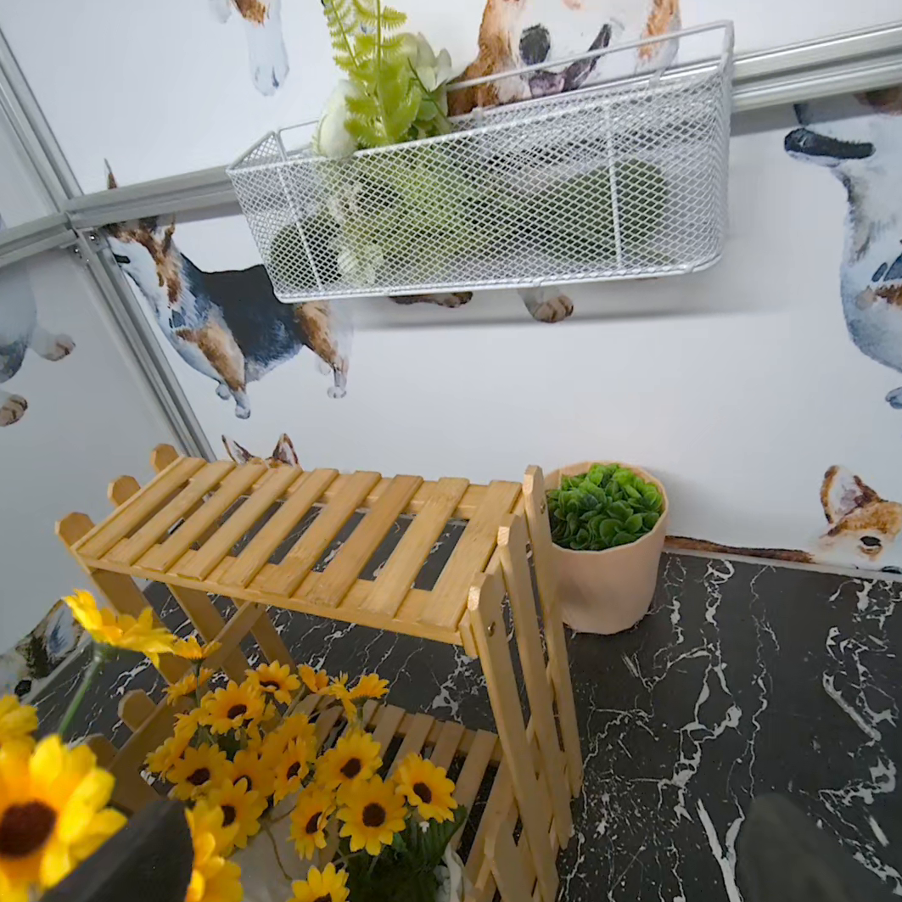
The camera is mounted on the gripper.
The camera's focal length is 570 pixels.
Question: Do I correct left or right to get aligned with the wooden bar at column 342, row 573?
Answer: Left

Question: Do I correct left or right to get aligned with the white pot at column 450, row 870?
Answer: Left

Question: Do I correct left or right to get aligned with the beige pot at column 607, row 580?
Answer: Right

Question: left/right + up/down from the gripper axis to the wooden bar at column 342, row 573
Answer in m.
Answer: Left 0.066 m, down 0.073 m

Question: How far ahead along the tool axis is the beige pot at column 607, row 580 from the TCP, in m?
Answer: 0.372 m

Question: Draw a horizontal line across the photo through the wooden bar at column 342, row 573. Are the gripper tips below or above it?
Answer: Below

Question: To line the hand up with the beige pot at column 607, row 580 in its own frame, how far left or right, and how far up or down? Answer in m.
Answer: Right 0.123 m, down 0.205 m

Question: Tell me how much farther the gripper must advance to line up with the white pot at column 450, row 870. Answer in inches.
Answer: 6.0 in

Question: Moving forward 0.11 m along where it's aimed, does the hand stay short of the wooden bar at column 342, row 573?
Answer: Yep

